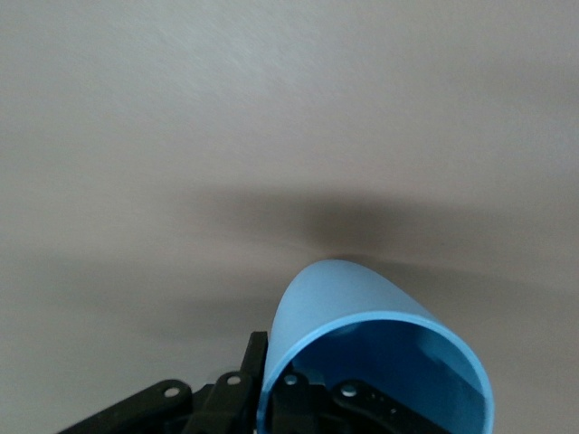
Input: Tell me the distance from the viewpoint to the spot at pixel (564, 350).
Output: Close to 26.3 centimetres.
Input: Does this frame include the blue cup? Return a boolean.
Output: True
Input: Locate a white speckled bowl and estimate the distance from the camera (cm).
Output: No white speckled bowl in view, so I can't say.
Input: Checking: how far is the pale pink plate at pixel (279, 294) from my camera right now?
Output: This image doesn't seem to have a pale pink plate in it.
